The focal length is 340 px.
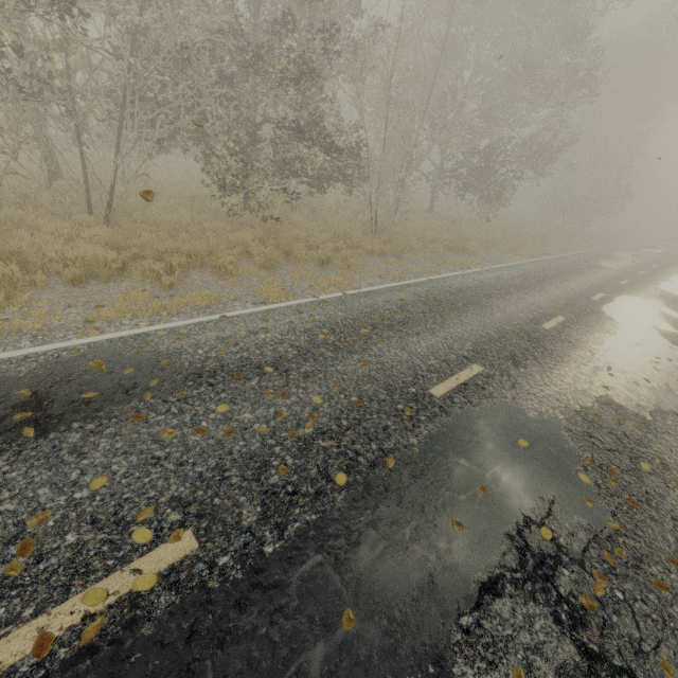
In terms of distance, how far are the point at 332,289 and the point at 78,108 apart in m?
8.81

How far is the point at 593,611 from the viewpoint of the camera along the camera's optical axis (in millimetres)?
2748

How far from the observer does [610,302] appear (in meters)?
11.5

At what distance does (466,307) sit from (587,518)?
5695 millimetres

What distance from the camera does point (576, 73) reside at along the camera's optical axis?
57.4ft

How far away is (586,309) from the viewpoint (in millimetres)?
10203

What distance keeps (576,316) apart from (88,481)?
439 inches

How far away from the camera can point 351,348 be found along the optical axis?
5754 millimetres

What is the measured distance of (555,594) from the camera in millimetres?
2828

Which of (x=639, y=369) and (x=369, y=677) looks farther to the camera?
(x=639, y=369)

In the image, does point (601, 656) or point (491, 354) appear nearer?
point (601, 656)

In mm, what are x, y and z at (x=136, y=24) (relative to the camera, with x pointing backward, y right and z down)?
(-8047, -4816, -7456)

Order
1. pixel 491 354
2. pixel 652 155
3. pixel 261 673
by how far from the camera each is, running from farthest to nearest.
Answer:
pixel 652 155 > pixel 491 354 > pixel 261 673

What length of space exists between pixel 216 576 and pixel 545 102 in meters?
24.5

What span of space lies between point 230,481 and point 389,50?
13.8 meters

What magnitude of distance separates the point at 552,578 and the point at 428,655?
1392mm

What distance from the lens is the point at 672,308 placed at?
1246 cm

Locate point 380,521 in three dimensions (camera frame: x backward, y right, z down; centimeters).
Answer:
(-308, 38, 166)

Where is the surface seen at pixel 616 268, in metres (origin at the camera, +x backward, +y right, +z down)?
(-18.11, 14.80, -3.76)

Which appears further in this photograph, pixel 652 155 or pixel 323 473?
pixel 652 155

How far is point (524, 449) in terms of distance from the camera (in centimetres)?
428

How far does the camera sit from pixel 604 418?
17.2 feet

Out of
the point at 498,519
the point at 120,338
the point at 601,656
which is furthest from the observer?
the point at 120,338
